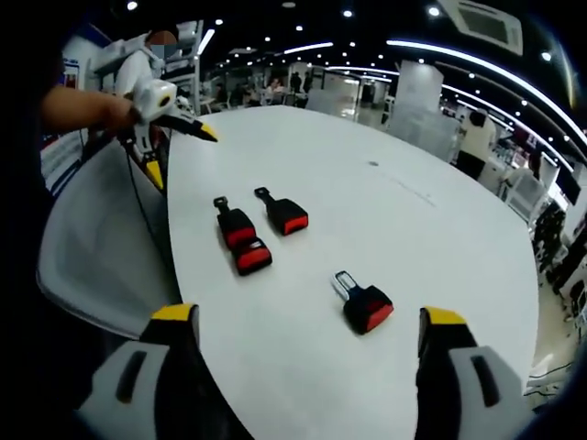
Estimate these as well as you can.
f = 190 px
### What is the distance between point (433, 323) and point (156, 134), measured point to point (m)? Return JSON.
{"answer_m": 0.43}

### Which lies at the greater depth: point (297, 113) or point (220, 79)? Return JSON.
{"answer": "point (220, 79)"}

### How far is point (433, 323) from where the picture was taken (m)? Return JSON.
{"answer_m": 0.07}

### Give me the range from the camera to point (294, 117). Measure in m. Return JSON.
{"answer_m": 1.20}

### Judging from the image, how far is point (294, 117) from point (220, 79) (m)? Return JSON.
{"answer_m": 4.67}

### Looking at this photo, what's the depth of point (386, 166) (m)? Return JSON.
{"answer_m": 0.59}

### Please tell me the depth of point (249, 80) as seen from the camera. Measure in m. Return JSON.
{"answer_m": 4.23}

### Camera distance of point (156, 134) (m)? Return JSON.
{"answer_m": 0.25}

